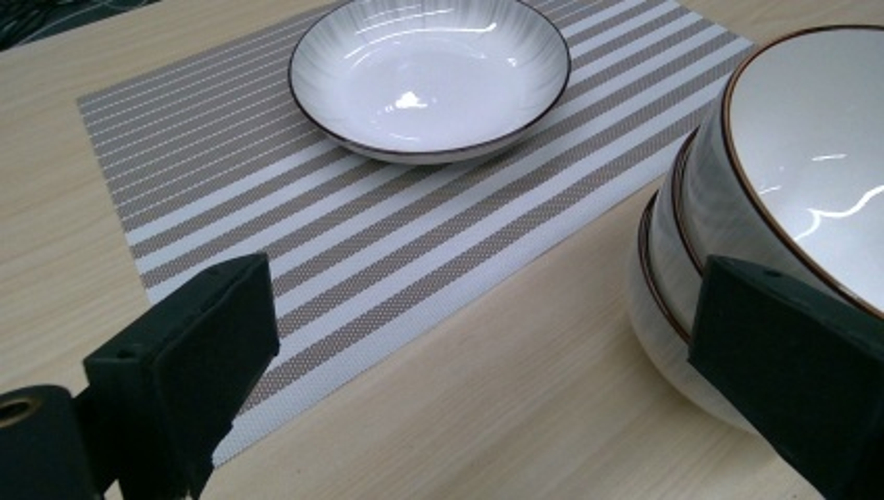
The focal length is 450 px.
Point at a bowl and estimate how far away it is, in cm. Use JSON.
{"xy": [428, 78], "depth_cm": 32.1}
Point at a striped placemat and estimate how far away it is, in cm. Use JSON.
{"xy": [390, 240], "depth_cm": 25.3}
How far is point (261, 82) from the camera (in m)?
0.34
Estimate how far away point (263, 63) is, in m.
0.35
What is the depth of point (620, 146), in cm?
28.9
